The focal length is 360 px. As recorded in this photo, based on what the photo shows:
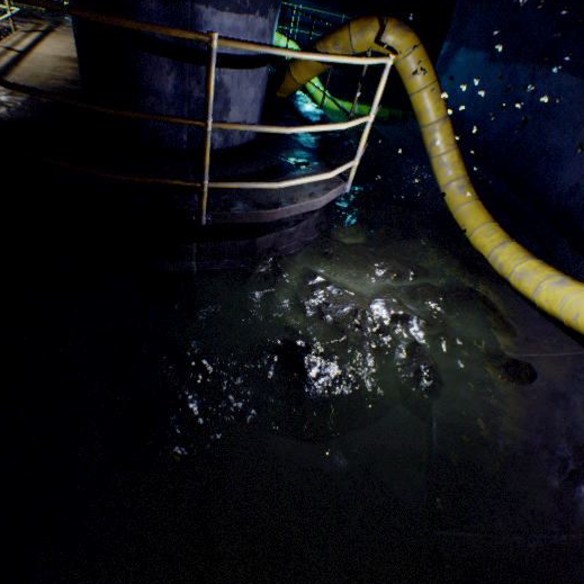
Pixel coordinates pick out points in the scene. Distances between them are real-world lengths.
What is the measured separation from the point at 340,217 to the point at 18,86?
3731 millimetres

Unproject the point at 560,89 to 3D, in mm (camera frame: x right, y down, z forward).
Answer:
(4047, -3055, 5624)

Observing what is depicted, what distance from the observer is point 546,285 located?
3.84m

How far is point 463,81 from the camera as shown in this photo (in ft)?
24.8

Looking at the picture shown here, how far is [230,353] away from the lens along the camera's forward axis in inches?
121

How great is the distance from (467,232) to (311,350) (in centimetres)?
337

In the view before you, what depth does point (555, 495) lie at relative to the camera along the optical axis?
2.58m

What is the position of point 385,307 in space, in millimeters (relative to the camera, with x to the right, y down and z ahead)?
(931, 159, 3659)

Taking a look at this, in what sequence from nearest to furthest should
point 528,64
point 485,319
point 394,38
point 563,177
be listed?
point 485,319, point 394,38, point 563,177, point 528,64

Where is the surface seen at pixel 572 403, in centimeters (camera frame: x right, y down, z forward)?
(235, 94, 314)

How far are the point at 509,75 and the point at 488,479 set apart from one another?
6953 mm

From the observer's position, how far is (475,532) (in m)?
2.37

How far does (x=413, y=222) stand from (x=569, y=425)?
329 centimetres

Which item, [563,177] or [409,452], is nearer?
[409,452]

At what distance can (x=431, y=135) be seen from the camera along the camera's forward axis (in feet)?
17.3

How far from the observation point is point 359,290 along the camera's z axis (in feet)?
13.2

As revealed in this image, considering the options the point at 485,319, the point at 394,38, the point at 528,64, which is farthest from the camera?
the point at 528,64

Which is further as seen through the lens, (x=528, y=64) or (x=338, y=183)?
(x=528, y=64)

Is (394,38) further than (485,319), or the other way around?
(394,38)

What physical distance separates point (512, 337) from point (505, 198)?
135 inches

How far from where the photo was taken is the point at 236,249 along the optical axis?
3.68 meters

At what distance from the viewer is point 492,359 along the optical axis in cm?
357

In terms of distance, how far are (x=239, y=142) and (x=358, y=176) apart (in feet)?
9.78
